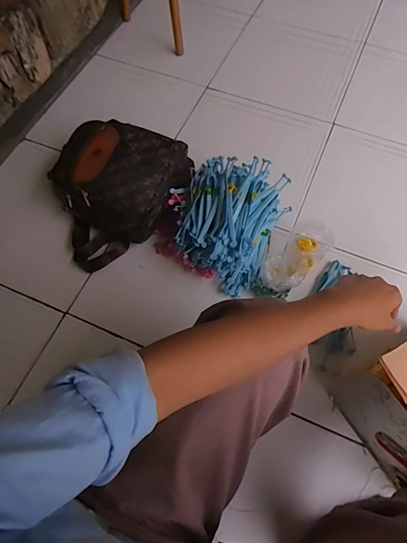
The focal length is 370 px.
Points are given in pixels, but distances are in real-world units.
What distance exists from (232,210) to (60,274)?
0.552m

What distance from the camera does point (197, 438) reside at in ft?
1.283

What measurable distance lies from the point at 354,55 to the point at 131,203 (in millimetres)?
908

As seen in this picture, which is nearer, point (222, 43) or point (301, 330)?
point (301, 330)

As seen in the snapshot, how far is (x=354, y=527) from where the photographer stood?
35.9cm

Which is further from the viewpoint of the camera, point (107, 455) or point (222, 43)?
point (222, 43)

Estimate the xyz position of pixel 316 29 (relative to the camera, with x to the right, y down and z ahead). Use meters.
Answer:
(0.381, -0.818, 1.240)

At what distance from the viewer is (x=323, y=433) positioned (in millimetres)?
718

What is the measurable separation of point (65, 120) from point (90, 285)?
0.512 metres

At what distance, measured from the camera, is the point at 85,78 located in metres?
1.076

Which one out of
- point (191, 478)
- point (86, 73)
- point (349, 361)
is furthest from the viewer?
point (86, 73)

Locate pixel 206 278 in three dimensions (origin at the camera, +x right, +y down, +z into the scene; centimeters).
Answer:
(0.6, 1.6, 83.7)

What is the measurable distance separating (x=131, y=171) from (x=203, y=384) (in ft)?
1.922

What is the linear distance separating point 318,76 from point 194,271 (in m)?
0.785

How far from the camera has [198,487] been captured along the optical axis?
39.9 cm

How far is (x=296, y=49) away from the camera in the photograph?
3.915 ft

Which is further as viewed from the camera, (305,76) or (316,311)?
(305,76)

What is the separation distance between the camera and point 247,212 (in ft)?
2.504

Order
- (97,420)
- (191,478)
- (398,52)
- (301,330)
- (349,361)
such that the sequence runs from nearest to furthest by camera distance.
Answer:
(97,420) → (301,330) → (191,478) → (349,361) → (398,52)

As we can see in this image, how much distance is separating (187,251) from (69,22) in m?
0.766

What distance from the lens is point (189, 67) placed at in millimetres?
1127

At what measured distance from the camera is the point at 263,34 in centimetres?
120.5

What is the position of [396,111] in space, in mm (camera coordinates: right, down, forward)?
(698, -578, 1327)
